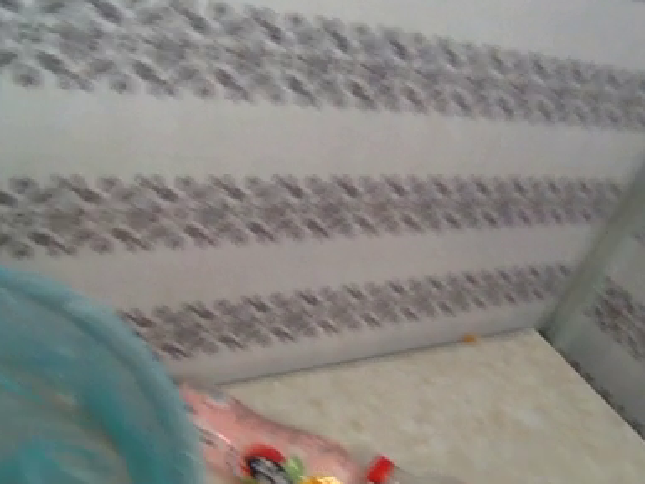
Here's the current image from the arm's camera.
1. Would you say the spot at (61,391) sits under 60 cm away from the camera?
yes
2. need distance the spot at (448,344) to the spot at (61,391)
Roughly 65.9 cm.
3. Distance of the spot at (528,394) from the lens?
The depth is 80.4 cm.
4. Depth of the spot at (448,344) from the viewer?
Roughly 86.3 cm from the viewpoint.
5. Give the range difference of the spot at (610,267) relative to the spot at (416,46).
34.0 cm, approximately.
